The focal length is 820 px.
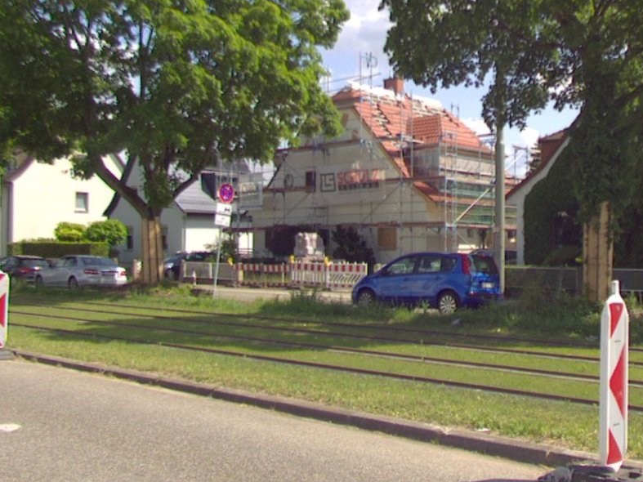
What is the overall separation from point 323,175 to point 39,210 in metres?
31.9

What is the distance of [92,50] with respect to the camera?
28909 mm

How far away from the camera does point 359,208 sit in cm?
3998

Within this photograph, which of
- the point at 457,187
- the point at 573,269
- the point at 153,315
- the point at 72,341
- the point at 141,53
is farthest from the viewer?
the point at 457,187

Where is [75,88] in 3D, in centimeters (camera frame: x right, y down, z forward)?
(-741, -451, 2566)

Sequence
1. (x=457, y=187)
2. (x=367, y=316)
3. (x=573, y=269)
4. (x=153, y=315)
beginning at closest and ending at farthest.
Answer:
(x=367, y=316) → (x=153, y=315) → (x=573, y=269) → (x=457, y=187)

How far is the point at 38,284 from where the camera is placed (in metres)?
34.0

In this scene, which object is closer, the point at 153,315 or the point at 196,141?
the point at 153,315

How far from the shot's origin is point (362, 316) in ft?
59.6

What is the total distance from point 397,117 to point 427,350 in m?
25.5

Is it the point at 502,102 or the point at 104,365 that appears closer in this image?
the point at 104,365

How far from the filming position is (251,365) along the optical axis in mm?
11147

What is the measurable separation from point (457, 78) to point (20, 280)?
61.7ft

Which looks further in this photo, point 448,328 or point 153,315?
point 153,315

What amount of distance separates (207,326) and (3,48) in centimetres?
1255

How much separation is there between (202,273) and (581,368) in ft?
100

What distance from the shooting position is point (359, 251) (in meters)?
38.3

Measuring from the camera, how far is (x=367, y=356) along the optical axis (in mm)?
11957

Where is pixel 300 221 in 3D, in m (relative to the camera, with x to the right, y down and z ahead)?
(-1.01, -0.98, 43.18)

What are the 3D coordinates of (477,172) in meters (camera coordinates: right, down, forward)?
(7.82, -3.31, 39.94)

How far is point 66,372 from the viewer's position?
10.5 metres

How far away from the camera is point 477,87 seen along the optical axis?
19.0 m

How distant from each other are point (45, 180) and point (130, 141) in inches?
1657
